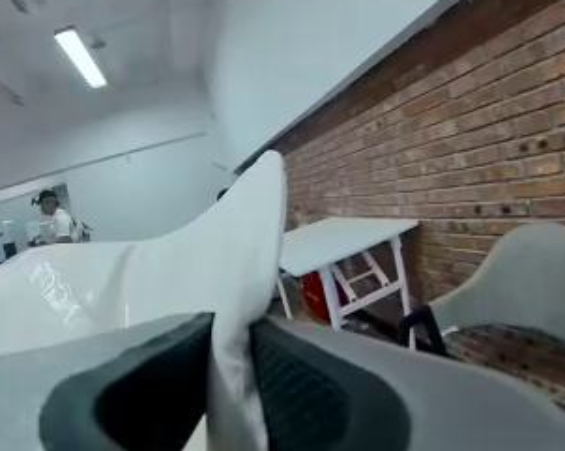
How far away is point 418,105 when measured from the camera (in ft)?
3.318

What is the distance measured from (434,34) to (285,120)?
1143mm

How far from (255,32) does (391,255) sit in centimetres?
166.3

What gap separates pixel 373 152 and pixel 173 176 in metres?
3.250

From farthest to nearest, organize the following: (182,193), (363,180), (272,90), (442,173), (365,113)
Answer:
(182,193) > (272,90) > (363,180) > (365,113) > (442,173)

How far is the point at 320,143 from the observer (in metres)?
1.778

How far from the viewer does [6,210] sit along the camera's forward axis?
3.151 metres

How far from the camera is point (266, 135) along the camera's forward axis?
2224mm

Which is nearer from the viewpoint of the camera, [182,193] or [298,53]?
[298,53]

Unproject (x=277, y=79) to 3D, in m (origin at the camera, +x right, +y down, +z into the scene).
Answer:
(-0.006, -0.940, 1.688)

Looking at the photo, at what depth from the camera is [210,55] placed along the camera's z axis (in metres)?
2.978

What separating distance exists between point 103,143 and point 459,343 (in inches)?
175.27

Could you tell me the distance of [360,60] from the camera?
3.269 feet

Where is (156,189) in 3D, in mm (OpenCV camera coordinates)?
(-1833, -491, 3823)

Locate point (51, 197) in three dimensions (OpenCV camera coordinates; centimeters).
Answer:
(-252.1, -23.1, 246.6)

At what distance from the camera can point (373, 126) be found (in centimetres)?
128.3

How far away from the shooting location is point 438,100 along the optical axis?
91.7cm

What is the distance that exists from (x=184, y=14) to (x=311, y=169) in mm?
2266

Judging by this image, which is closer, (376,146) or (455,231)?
(455,231)

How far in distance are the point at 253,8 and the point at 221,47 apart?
1069mm

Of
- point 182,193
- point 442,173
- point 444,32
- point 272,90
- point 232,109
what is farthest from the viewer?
point 182,193

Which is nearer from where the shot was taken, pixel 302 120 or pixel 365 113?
pixel 365 113

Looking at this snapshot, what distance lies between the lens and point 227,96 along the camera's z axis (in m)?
2.883
